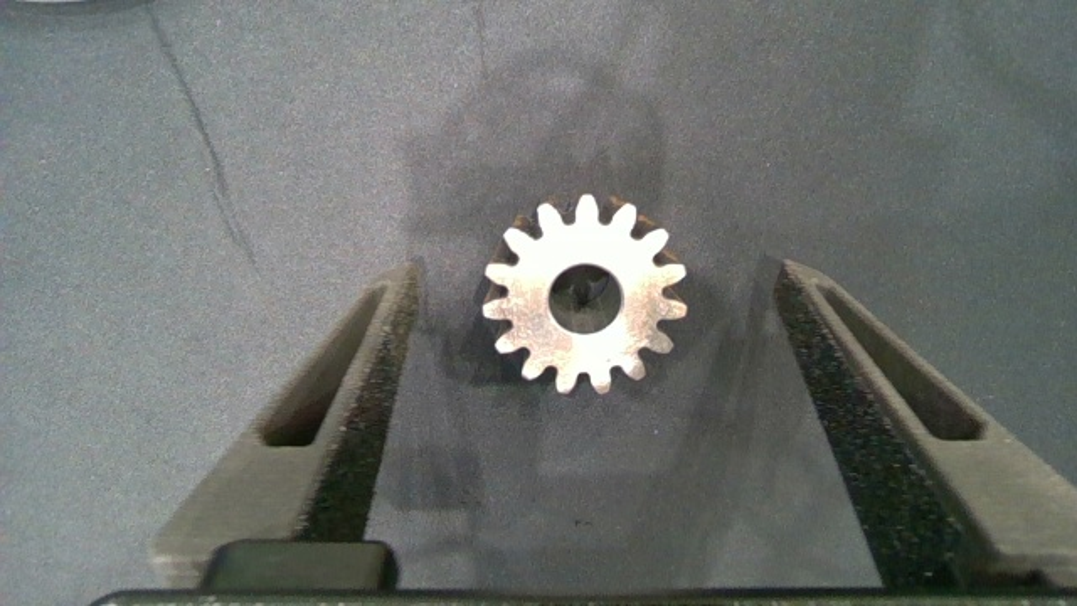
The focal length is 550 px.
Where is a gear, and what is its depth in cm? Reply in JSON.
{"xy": [589, 249], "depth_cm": 10.7}
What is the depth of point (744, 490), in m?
0.151
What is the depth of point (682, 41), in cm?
12.2
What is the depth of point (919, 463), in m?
0.074
